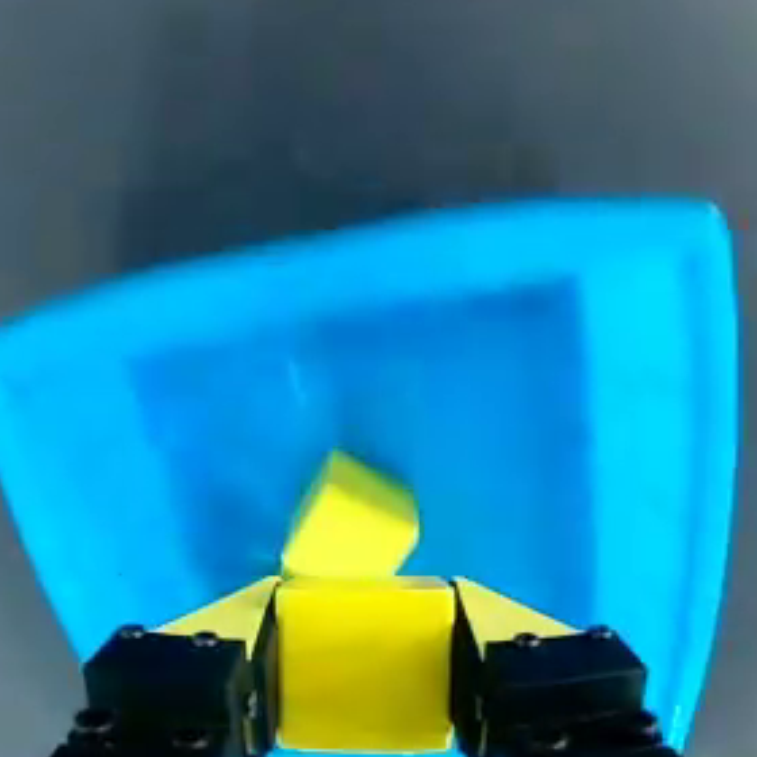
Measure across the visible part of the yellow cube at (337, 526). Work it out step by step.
True size ≈ 3.2 cm
Edge pixels: (302, 506), (401, 562)
Size in the image = sqrt((401 - 302)^2 + (562 - 506)^2) = 114 px
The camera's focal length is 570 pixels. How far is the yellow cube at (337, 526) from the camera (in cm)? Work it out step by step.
Distance = focal length * true size / size in the image = 570 * 3.2 / 114 = 16.0 cm
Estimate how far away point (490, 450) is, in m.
0.182
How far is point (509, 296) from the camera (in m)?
0.170
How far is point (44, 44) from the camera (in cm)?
15.0
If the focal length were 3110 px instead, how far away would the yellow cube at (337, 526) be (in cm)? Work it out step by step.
Distance = focal length * true size / size in the image = 3110 * 3.2 / 114 = 87.3 cm
